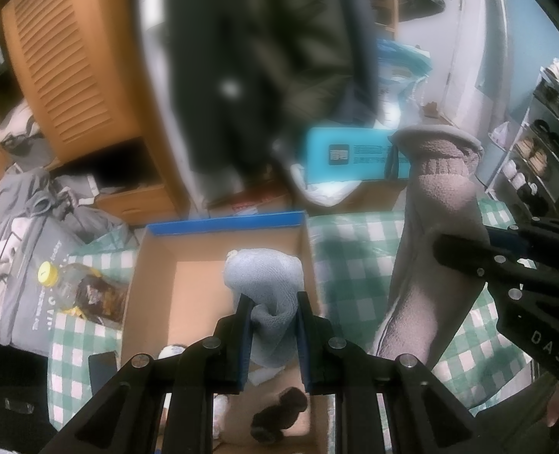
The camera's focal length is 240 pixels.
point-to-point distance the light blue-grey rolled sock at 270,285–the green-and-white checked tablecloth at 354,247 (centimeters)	31
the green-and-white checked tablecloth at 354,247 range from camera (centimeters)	39
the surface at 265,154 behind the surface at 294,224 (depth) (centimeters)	28
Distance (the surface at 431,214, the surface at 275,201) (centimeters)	65
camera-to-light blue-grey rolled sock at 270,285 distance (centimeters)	11
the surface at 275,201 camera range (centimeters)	75
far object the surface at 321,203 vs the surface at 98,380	surface at 321,203
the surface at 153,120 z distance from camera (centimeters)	60
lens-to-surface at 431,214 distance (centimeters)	12
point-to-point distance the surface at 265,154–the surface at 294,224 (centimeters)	34
